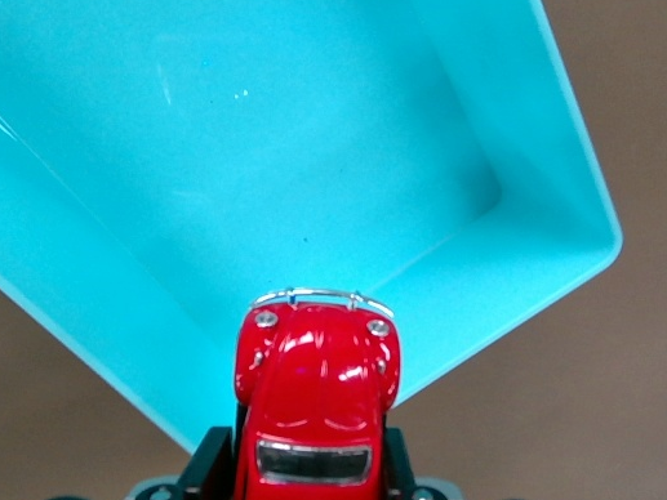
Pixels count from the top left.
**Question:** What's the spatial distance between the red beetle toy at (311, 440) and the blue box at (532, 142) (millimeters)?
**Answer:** 194 millimeters.

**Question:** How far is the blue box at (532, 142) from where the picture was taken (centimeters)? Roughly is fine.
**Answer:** 25 centimeters.

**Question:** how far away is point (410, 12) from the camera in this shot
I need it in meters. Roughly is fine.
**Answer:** 0.27 meters.

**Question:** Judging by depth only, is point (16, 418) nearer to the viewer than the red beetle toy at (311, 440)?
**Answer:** No.

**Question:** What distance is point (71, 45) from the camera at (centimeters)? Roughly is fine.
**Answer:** 24 centimeters.

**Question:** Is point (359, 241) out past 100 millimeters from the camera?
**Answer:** Yes.

